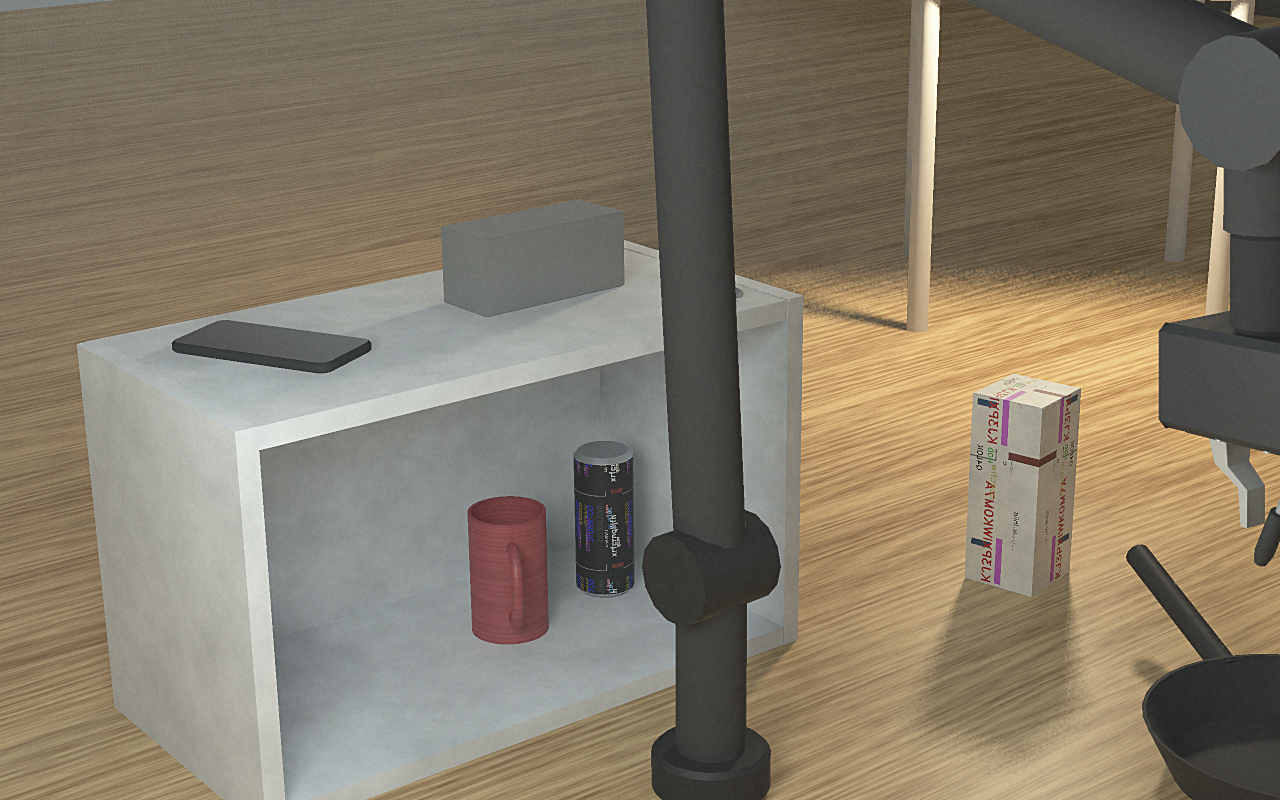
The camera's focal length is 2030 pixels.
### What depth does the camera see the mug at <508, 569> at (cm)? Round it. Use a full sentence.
From where the picture was taken, the mug at <508, 569> is about 172cm away.

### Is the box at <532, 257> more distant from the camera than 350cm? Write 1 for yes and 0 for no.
0

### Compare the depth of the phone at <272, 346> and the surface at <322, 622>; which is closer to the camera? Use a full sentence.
Looking at the phone at <272, 346> and the surface at <322, 622>, what sits nearer the lens is the phone at <272, 346>.

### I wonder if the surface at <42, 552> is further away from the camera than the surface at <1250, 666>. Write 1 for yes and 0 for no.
1

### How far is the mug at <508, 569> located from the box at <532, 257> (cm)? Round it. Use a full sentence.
The box at <532, 257> lies at a distance from the mug at <508, 569> of about 27cm.

